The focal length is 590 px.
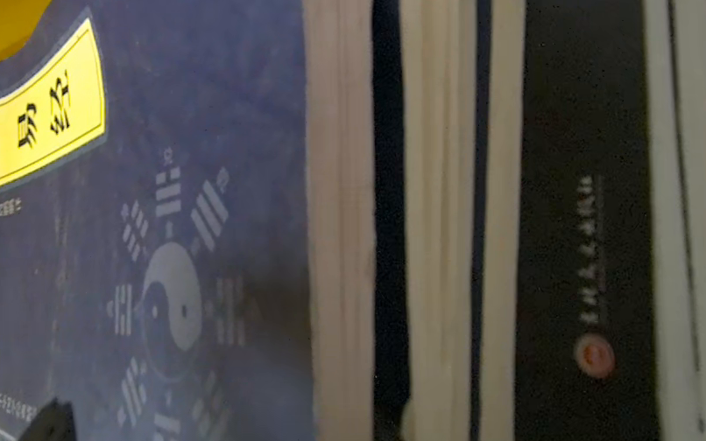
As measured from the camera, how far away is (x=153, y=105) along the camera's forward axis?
114 millimetres

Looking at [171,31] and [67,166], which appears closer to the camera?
[171,31]

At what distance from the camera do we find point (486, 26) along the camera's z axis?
12.9cm

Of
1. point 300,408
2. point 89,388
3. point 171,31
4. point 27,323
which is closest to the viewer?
point 300,408

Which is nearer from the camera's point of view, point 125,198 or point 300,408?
point 300,408

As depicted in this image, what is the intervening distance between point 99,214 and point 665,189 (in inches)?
4.49

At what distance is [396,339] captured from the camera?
0.106 meters

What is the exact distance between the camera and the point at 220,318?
0.100m

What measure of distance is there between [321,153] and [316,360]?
0.087 ft

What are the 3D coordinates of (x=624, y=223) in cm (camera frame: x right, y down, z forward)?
(4.5, -0.1, 11.8)

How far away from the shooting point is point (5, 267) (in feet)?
0.621

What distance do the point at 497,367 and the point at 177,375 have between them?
58 mm

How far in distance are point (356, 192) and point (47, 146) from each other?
11.0cm

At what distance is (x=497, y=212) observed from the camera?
12.7cm

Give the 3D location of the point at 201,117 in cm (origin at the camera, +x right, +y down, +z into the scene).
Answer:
(-2.7, -1.7, 10.2)

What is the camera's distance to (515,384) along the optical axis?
0.410 feet

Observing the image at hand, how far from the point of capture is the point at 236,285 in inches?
3.80

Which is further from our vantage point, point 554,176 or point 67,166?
point 67,166

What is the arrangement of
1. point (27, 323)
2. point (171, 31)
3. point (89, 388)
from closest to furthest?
1. point (171, 31)
2. point (89, 388)
3. point (27, 323)

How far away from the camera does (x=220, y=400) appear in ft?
0.329

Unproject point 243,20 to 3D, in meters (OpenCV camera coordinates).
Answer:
(-0.018, -0.030, 0.092)
